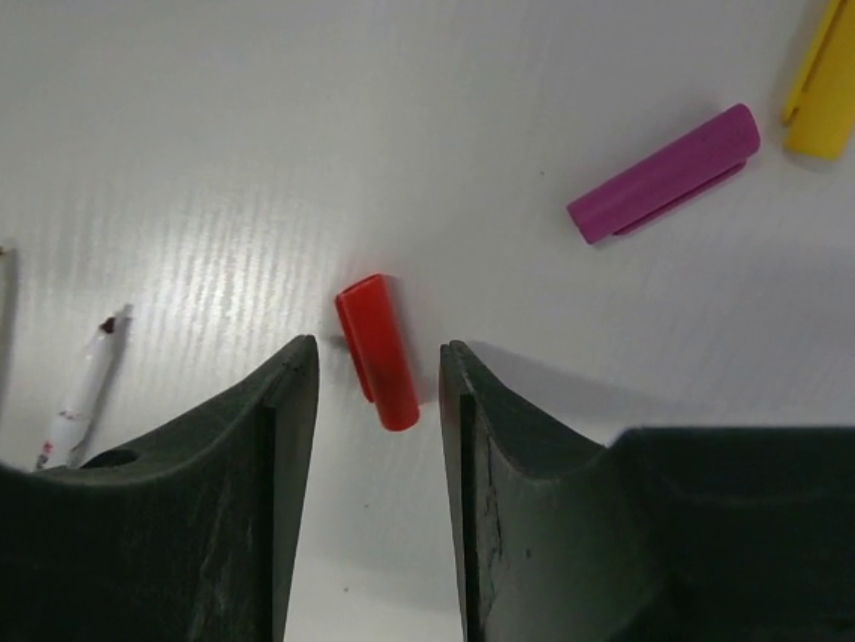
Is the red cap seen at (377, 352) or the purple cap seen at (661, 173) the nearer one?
purple cap

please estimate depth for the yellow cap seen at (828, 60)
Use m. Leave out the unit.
0.12

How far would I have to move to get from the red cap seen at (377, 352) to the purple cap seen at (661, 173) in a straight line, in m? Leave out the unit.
0.08

